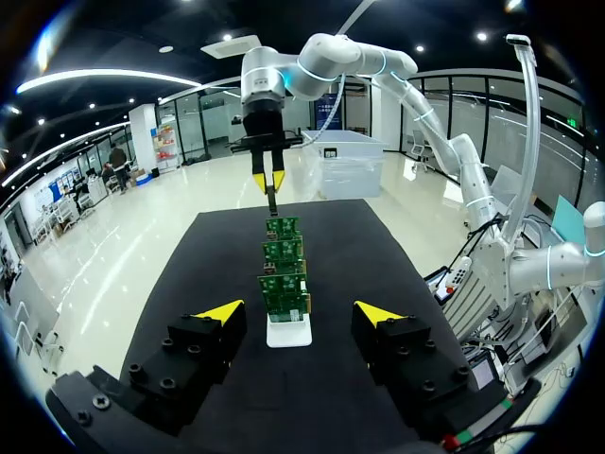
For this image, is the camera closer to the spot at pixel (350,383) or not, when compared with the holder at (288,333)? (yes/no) Yes
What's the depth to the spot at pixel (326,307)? From the viewpoint of this photo, the spot at pixel (326,307) is 379 millimetres away.
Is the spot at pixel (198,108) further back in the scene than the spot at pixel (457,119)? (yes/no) Yes
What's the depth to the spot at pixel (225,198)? From the lens, the spot at pixel (225,198) is about 2815 millimetres away.
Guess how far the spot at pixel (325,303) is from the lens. In this image, the depth of the spot at pixel (325,303) is roughly 389 millimetres.
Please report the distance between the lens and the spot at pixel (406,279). Seen from the camera, the spot at pixel (406,279) lies at a depth of 424 millimetres.
